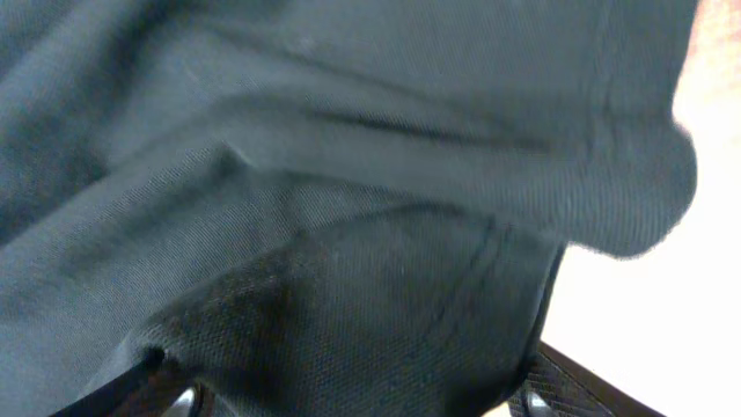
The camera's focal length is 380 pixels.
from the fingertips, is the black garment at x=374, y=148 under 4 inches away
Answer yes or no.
yes
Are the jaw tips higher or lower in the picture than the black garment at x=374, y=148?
lower
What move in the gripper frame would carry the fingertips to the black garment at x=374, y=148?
right: 0.1 inches, up: 1.7 inches and forward: 0.9 inches
